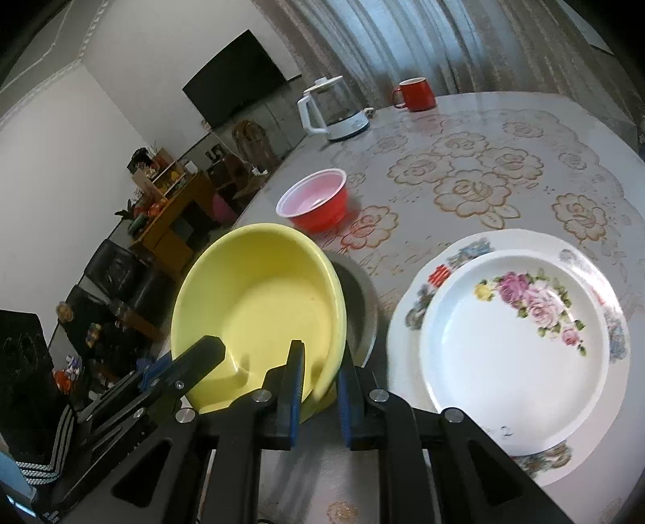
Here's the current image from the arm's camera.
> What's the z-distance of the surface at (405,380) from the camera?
0.147 metres
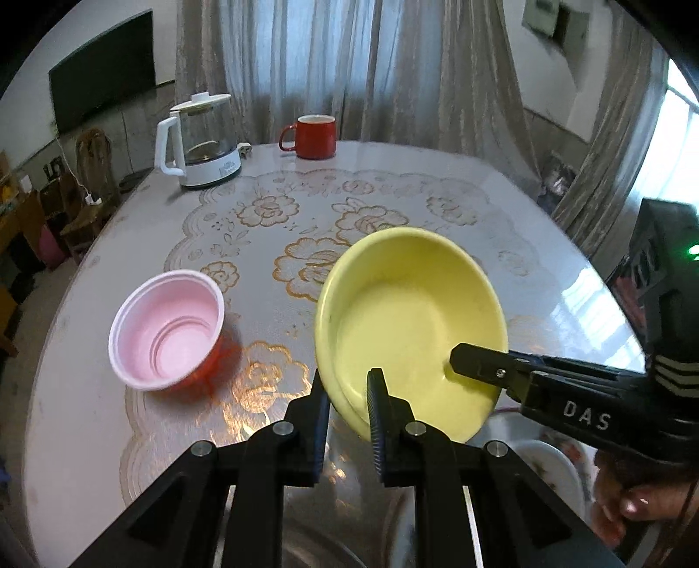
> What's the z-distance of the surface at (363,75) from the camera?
1.164 metres
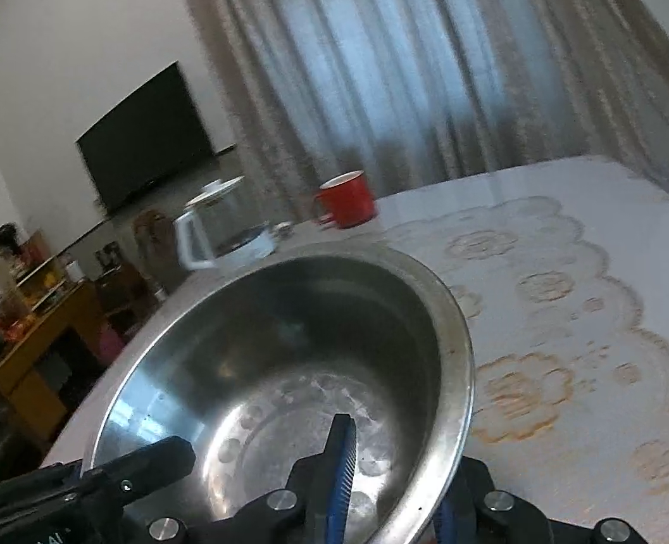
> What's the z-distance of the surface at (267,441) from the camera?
0.163 metres
